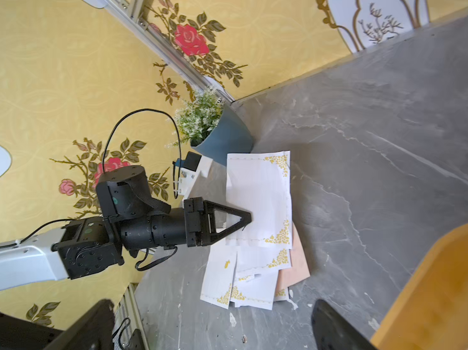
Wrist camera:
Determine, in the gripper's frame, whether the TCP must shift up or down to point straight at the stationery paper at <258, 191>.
You'd move down.
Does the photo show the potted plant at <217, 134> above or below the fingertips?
In the photo, the potted plant at <217, 134> is above the fingertips.
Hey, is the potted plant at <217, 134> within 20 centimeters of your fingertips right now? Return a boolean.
False
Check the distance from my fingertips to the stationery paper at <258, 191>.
0.24 meters away.
